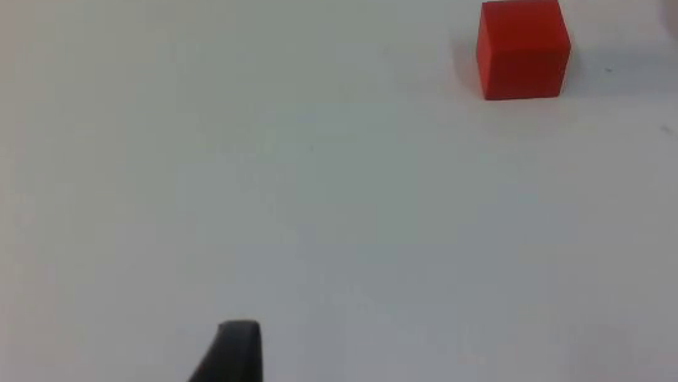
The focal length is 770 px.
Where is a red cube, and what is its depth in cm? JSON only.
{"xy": [522, 42], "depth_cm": 49.8}
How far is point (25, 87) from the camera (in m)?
0.588
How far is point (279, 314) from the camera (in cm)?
44.0
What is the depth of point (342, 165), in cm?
50.8
